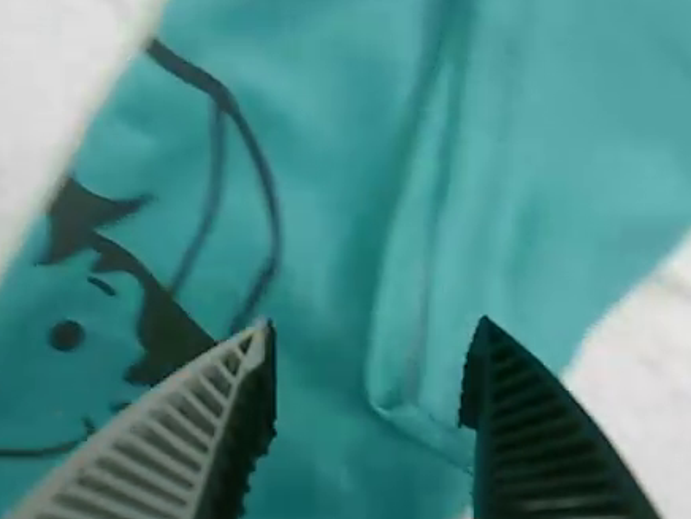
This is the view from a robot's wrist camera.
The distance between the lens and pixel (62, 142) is 18.2 cm.
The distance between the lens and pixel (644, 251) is 18.6 cm.
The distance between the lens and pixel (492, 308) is 19.1 cm.
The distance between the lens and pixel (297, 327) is 19.4 cm.
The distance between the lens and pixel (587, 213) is 18.3 cm.
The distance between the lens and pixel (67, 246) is 18.9 cm.
